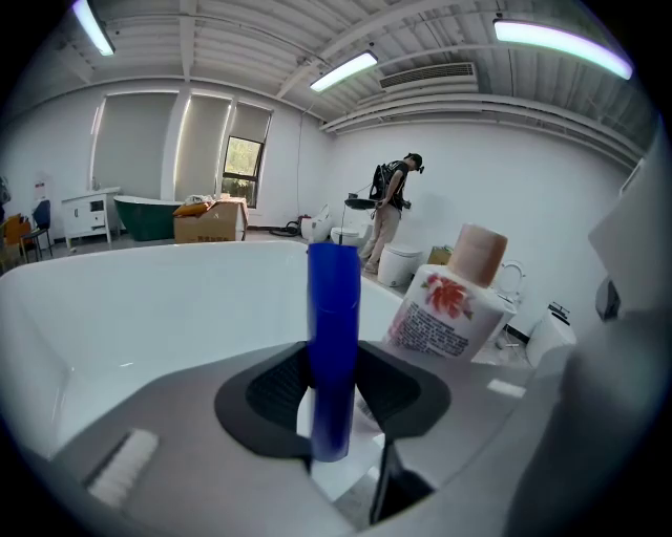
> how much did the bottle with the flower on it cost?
i can't tell what the bottle cost from a photo.
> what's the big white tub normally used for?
it's normally used for taking a bath.
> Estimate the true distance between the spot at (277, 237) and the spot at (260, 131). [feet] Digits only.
7.3
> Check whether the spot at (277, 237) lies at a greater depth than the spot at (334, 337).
yes
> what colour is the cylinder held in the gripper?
dark blue
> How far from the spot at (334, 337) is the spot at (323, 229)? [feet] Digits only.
10.5
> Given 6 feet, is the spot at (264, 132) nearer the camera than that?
no
